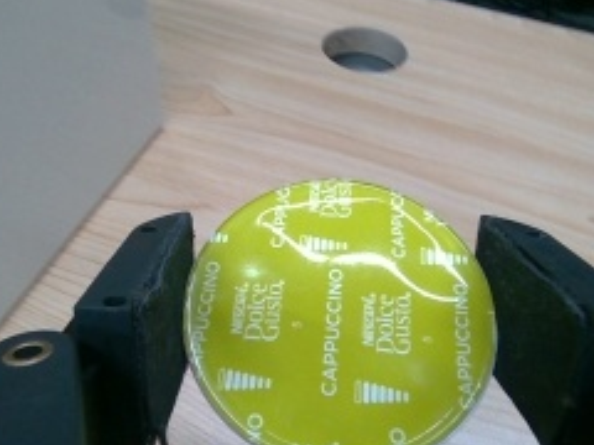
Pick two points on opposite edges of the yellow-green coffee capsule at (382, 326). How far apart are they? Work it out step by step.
Physical size ≈ 5.1 cm
Endpoints: (186, 326), (493, 326)
Size in the image = 493 - 186 = 307 px
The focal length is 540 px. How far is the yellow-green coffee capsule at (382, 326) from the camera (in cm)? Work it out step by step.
Depth = focal length * physical size / size in the image = 540 * 5.1 / 307 = 9.0 cm
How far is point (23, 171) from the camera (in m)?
0.174
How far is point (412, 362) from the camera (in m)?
0.085
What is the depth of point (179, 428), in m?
0.166
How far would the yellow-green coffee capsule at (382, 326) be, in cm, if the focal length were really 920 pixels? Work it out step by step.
Depth = focal length * physical size / size in the image = 920 * 5.1 / 307 = 15.3 cm
